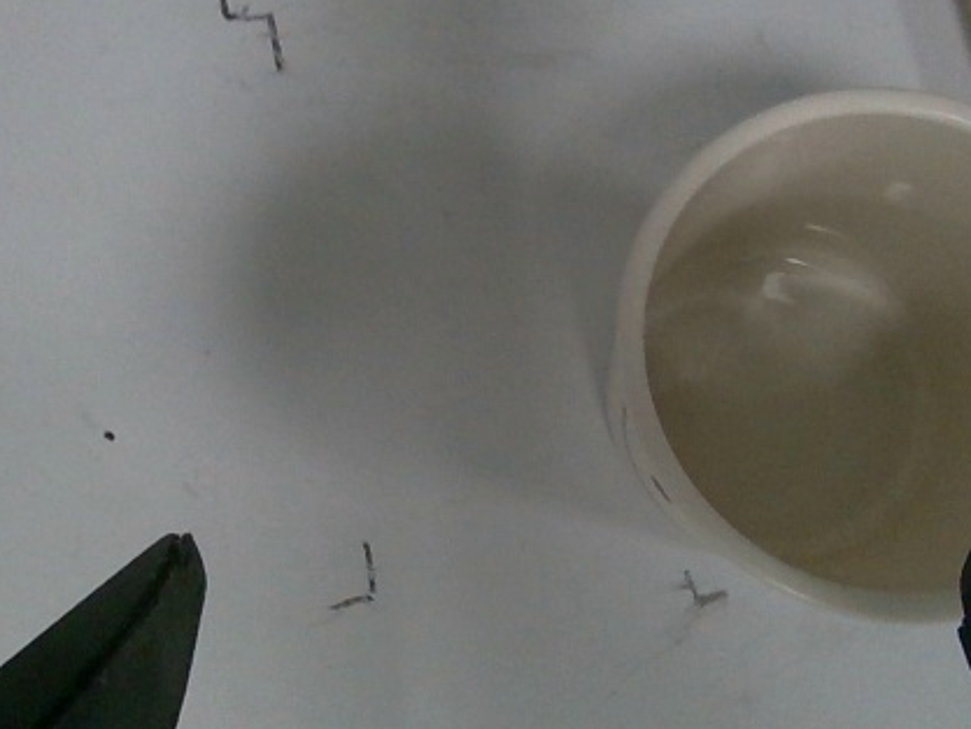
### Operator question: is the mug on the right of the gripper? Yes or no?
yes

### Tell me how much farther the gripper must advance to line up with the mug. Roughly is fine. Reply in plain English.
Close to 14 centimeters.

